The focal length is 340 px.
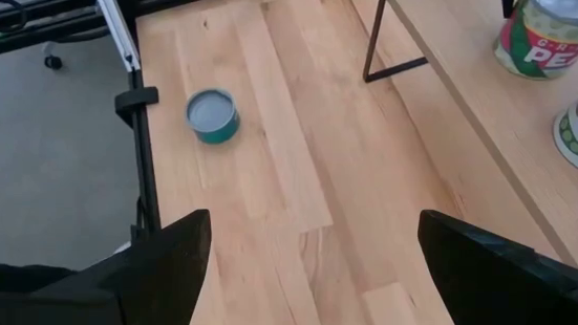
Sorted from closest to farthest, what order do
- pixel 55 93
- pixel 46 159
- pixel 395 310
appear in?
1. pixel 395 310
2. pixel 46 159
3. pixel 55 93

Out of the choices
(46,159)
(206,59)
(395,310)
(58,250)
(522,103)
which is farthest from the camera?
(46,159)

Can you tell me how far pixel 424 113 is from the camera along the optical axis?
0.438 m

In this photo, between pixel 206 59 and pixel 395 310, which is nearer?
pixel 395 310

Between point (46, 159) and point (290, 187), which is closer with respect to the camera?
point (290, 187)

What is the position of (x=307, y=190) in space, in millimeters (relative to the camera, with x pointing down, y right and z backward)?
(33, 23, -410)

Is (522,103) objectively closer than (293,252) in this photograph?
Yes

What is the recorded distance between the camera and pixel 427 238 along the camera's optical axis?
4.04 inches

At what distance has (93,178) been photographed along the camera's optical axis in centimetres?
136.8

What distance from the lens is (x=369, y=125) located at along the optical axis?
1.435 feet

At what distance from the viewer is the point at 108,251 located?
48.61 inches

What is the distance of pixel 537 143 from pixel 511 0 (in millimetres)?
114

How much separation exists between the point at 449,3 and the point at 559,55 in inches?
4.32

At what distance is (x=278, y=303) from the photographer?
36.1cm

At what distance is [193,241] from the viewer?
3.50 inches

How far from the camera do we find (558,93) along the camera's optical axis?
10.74 inches

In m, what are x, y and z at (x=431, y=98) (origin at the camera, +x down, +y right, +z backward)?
(-0.084, 0.187, -0.446)

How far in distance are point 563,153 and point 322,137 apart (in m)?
0.247

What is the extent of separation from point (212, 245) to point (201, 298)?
0.057 m

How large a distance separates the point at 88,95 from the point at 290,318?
1.583 metres

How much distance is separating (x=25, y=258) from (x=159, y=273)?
155.1cm

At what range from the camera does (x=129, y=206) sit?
1.304 meters

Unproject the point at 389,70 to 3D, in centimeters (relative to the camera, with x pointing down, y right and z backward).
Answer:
(-12.5, 13.7, -46.5)
